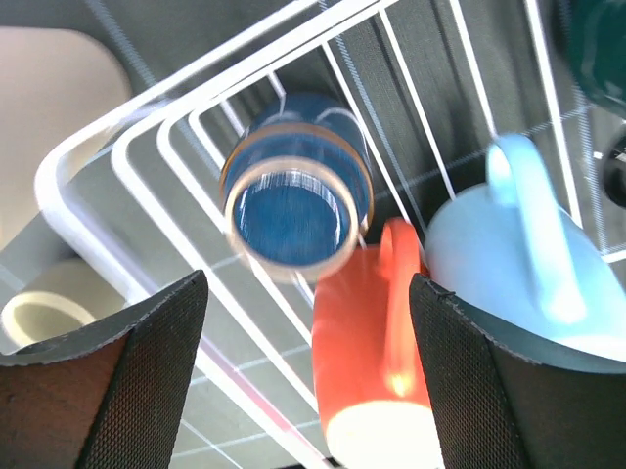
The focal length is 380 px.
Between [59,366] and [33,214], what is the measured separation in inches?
4.52

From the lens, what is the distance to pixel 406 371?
0.540ft

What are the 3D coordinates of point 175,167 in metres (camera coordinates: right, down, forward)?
(-0.090, -0.043, 0.248)

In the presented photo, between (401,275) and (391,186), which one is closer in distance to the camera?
(401,275)

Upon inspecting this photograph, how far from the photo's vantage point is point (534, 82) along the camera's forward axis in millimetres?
207

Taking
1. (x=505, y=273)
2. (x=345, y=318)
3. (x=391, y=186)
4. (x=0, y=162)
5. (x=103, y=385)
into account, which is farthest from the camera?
(x=391, y=186)

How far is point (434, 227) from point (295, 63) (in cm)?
12.1

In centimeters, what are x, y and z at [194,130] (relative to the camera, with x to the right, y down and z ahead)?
(-7.4, -6.4, 23.4)

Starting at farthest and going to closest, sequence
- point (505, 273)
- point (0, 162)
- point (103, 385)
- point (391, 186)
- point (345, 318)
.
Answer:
point (391, 186) > point (345, 318) > point (505, 273) > point (0, 162) > point (103, 385)

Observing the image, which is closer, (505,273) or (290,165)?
(290,165)

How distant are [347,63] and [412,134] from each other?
0.055 meters

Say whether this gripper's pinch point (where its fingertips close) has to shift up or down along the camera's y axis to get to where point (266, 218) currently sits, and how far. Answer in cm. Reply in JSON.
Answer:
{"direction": "up", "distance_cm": 2.4}

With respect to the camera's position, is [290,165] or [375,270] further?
[375,270]

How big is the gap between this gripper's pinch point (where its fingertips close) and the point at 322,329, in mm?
66

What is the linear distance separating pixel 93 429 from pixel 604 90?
22.6 centimetres

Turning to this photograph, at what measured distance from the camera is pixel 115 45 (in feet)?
0.686

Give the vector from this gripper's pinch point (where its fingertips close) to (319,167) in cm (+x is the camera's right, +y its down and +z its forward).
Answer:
(0.4, -4.1, -1.7)

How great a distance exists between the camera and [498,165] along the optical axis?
0.188 meters

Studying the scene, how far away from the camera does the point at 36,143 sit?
0.141 meters

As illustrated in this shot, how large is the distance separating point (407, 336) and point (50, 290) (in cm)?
23.1

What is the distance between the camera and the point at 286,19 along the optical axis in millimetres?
198

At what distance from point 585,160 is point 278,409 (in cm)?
34.4

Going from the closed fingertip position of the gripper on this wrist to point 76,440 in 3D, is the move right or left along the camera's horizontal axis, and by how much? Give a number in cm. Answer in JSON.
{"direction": "left", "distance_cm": 4.0}

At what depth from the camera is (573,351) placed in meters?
0.078

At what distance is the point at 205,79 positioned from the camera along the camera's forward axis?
0.710ft

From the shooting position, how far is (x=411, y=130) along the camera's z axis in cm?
22.6

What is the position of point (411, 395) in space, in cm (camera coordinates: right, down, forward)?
(4.1, 6.9, 16.3)
